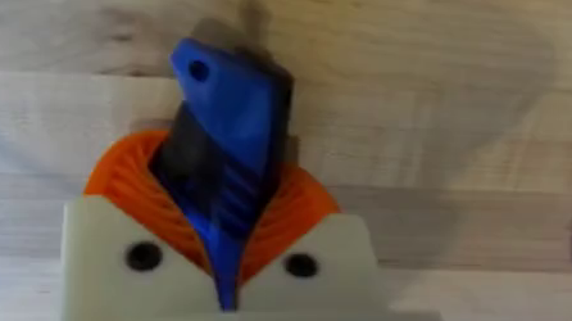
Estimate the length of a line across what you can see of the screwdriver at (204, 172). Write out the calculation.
Real size ≈ 4.9 cm
Opposite edges: (152, 163), (278, 187)
Apparent size = √((278 − 152)² + (187 − 163)²) = 128 px
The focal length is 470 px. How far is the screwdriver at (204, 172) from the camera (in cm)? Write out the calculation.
Distance from the camera = focal length × real size / apparent size = 470 × 4.9 / 128 = 18.0 cm
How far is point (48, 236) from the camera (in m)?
0.218
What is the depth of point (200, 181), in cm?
17.4
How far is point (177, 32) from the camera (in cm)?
18.0
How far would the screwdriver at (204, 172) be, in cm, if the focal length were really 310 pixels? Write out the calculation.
Distance from the camera = focal length × real size / apparent size = 310 × 4.9 / 128 = 11.9 cm
